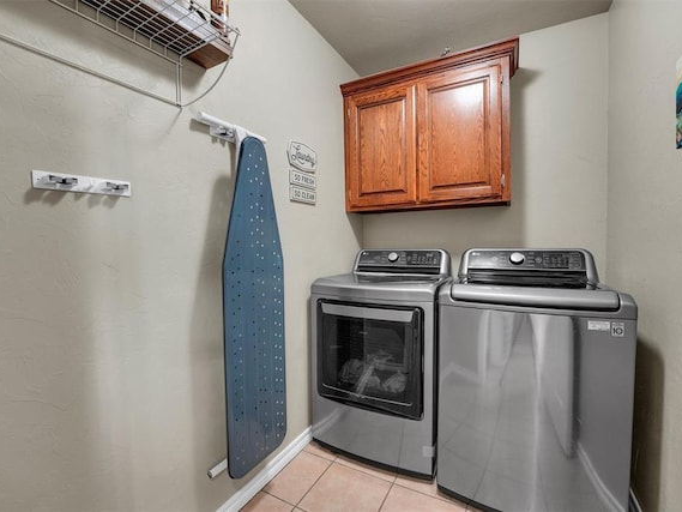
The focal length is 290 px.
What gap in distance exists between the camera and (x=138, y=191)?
98 cm

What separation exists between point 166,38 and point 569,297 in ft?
5.73

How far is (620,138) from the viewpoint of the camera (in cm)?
153

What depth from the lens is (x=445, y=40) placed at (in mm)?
1912

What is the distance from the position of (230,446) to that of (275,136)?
1439 mm

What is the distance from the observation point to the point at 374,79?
1.97 meters

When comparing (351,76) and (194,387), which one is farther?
(351,76)

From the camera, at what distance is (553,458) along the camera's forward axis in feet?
3.86

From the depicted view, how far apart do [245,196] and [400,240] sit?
1391mm

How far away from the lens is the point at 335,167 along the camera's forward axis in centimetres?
206

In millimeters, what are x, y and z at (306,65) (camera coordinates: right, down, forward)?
(-210, -1155, 1774)

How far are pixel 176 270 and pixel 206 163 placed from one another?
0.45 meters

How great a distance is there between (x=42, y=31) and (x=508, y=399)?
197 centimetres

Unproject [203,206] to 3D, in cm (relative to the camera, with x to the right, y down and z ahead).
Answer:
(-56, -20, 119)

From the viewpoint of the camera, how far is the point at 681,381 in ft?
3.20

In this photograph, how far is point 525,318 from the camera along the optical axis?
120cm

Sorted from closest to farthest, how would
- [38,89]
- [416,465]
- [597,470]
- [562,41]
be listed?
[38,89] → [597,470] → [416,465] → [562,41]

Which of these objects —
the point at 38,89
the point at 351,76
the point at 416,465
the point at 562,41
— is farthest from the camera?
the point at 351,76

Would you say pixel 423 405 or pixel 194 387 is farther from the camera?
pixel 423 405

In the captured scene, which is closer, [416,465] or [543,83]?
[416,465]

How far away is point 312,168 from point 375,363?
3.95ft

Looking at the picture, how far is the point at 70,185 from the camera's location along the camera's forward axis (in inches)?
31.8

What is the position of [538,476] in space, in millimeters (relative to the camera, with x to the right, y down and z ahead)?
(807, 899, 1199)
